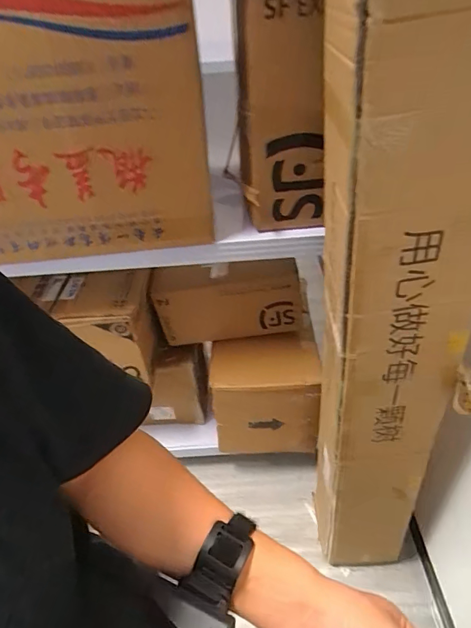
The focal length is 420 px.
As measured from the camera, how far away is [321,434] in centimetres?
120.7

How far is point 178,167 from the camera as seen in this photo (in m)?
0.730

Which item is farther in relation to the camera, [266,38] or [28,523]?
[266,38]

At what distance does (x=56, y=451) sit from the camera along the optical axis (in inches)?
11.08

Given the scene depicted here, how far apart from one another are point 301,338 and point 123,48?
32.84 inches

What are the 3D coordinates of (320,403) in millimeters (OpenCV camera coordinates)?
(227, 240, 1111)

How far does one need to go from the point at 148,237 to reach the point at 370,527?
103.5 cm

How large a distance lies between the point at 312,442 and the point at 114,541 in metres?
0.970

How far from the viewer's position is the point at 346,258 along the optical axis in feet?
1.854

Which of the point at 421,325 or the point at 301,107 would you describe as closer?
the point at 421,325

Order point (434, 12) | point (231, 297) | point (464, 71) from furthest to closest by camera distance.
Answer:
point (231, 297), point (464, 71), point (434, 12)

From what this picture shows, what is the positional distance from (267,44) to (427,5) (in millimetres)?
383

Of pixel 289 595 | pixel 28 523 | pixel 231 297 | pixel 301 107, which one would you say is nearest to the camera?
pixel 28 523

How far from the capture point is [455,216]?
0.523 m

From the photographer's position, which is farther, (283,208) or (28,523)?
(283,208)

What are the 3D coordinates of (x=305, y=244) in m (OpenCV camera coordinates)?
(0.143, -0.143, 0.850)

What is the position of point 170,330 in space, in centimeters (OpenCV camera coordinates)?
(-18.3, 4.6, 118.2)

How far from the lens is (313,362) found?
45.96 inches

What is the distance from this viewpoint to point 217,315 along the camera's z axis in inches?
46.11

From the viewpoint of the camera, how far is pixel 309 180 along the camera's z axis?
0.783 m

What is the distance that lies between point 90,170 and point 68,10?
0.728 ft

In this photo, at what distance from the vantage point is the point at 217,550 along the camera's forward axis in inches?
12.63

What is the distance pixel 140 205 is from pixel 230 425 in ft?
2.379
